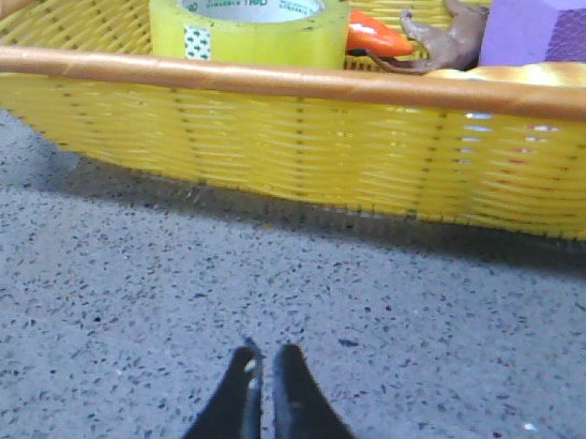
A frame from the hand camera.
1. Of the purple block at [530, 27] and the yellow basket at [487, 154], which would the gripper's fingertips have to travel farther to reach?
purple block
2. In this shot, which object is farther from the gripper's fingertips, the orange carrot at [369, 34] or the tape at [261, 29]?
orange carrot
